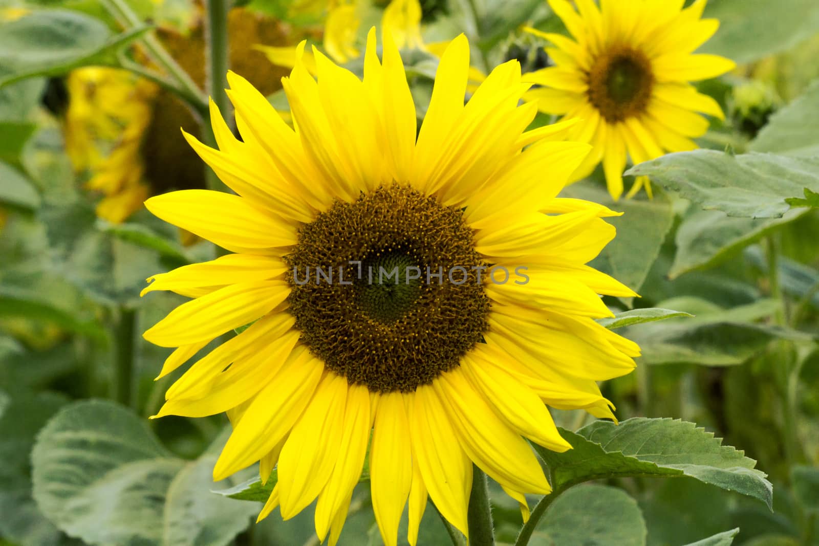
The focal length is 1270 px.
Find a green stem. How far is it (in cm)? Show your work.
Position in the image: (783, 357)
Opposite edges: (772, 235), (794, 462)
Size in the image = sqrt((794 - 772)**2 + (462 - 235)**2) = 228 px
Actual size ~ 14.3 cm
Depth = focal length * actual size / size in the image = 1270 * 14.3 / 228 = 79.7 cm
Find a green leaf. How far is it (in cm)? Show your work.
Position in the image: (654, 455)
Opposite edges: (536, 445), (764, 475)
Size in the image = sqrt((764 - 536)**2 + (475 - 445)**2) = 230 px
Actual size ~ 9.2 cm
Depth = focal length * actual size / size in the image = 1270 * 9.2 / 230 = 50.8 cm
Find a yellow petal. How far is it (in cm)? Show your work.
Position in the image: (440, 457)
Opposite edges: (419, 386), (464, 533)
Size in the image = sqrt((464 - 419)**2 + (533 - 386)**2) = 154 px
Actual size ~ 6.3 cm
Depth = focal length * actual size / size in the image = 1270 * 6.3 / 154 = 52.0 cm
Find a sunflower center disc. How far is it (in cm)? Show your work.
Position in the image: (387, 288)
Opposite edges: (333, 204), (442, 372)
Size in the image = sqrt((442 - 333)**2 + (372 - 204)**2) = 200 px
Actual size ~ 8.6 cm
Depth = focal length * actual size / size in the image = 1270 * 8.6 / 200 = 54.6 cm
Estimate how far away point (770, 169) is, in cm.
56.2
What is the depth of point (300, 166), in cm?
53.3
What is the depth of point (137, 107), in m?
0.873
